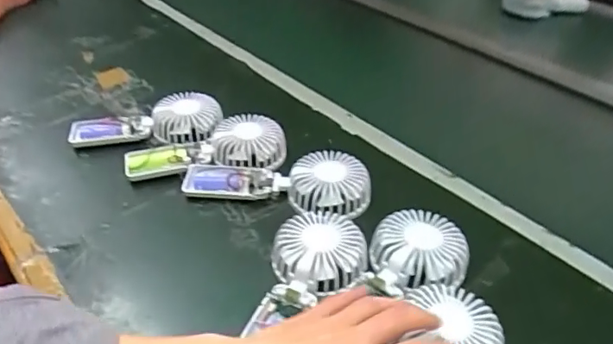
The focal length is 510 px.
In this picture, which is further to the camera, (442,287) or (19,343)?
(442,287)

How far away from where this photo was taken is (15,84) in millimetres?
754

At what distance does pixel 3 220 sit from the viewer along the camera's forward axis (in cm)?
53.2

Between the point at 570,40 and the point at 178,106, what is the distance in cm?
90.7

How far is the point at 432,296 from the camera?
433 mm

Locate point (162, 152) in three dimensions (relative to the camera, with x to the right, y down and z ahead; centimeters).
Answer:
(-16.7, -2.3, 59.4)

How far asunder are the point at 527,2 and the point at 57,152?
2.993 ft

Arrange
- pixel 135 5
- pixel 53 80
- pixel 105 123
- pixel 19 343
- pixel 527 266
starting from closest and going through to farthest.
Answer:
pixel 19 343
pixel 527 266
pixel 105 123
pixel 53 80
pixel 135 5

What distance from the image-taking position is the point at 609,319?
1.474ft

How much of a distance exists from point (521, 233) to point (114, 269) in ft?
1.344

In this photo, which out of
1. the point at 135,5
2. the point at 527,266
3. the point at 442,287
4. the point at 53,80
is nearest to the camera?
the point at 442,287

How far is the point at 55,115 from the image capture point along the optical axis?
0.674 metres

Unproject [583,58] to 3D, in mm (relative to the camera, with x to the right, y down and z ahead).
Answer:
(620, -255, 1160)

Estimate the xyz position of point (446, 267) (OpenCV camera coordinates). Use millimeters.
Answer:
(126, 86, 462)

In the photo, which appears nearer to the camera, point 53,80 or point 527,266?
point 527,266

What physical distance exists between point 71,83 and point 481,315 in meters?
0.611

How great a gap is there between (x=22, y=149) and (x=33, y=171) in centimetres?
4.5

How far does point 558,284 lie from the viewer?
1.573ft

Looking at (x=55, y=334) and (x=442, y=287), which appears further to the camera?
(x=442, y=287)

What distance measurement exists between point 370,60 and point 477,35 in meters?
0.241

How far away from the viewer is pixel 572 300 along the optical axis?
1.522 feet

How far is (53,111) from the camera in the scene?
68.3 centimetres

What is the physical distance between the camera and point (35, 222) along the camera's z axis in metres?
0.556
